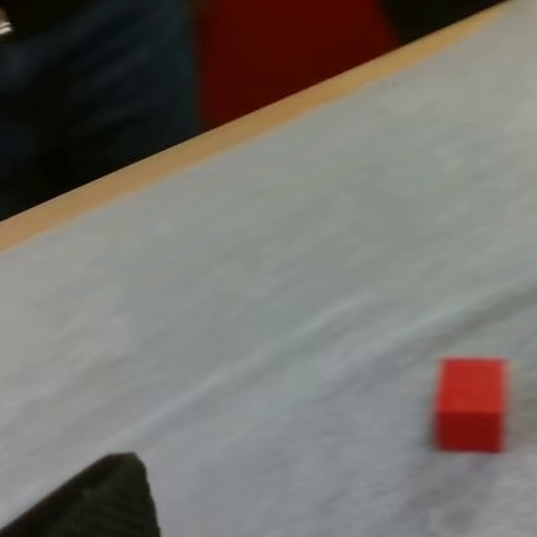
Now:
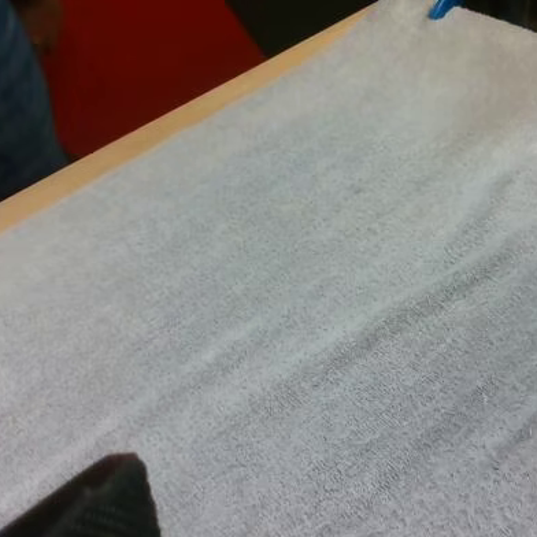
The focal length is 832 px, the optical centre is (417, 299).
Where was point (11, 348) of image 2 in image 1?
[140, 297]
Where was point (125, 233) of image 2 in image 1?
[253, 200]
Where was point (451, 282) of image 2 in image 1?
out of view
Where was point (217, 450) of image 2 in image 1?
[317, 412]
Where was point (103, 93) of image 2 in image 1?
[247, 71]
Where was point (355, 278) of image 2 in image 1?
[467, 262]
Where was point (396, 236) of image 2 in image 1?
[512, 225]
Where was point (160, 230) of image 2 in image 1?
[286, 201]
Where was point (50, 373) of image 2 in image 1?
[171, 323]
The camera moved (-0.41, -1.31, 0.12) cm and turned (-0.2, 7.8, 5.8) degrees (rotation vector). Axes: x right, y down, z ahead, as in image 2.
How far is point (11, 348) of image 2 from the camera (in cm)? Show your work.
In image 1: (140, 297)
Lens distortion: small
Without the rotation = (140, 297) rotated by (0.2, -7.8, -5.8) degrees = (9, 329)
Parallax in y = 329 − 348 = -19 px
Pixels from centre = 329 − 299 = 30 px
Depth = (focal length × move down − pixels from centre × move ahead) / parallax = (832 × (-1.31) − 30 × 0.12) / (-19) = (-1089.92 − 3.6) / (-19) = -1093.52 / (-19) = 57.6 cm
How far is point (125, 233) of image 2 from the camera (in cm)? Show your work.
In image 1: (253, 200)
Lens distortion: small
Without the rotation = (253, 200) rotated by (0.2, -7.8, -5.8) degrees = (122, 217)
Parallax in y = 217 − 233 = -16 px
Pixels from centre = 217 − 299 = -82 px
Depth = (focal length × move down − pixels from centre × move ahead) / parallax = (832 × (-1.31) − (-82) × 0.12) / (-16) = (-1089.92 − (-9.84)) / (-16) = -1080.08 / (-16) = 67.5 cm
